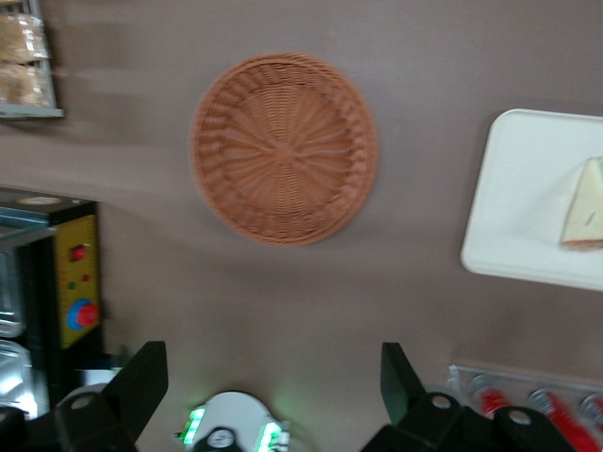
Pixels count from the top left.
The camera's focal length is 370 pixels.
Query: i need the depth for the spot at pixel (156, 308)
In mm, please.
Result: 725
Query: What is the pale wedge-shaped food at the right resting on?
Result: A white tray
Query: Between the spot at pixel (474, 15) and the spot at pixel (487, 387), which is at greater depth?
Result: spot at pixel (487, 387)
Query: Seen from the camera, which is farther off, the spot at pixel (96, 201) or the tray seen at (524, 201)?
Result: spot at pixel (96, 201)
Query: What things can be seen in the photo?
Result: Round woven basket, white tray, pale food wedge, black and yellow machine, red cans, packaged items, white device with green lights, black gripper
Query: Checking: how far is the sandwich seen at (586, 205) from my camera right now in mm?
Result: 573
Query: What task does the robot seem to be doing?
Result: It may be getting ready to move the wedge of food or the basket, but no object is being held yet.
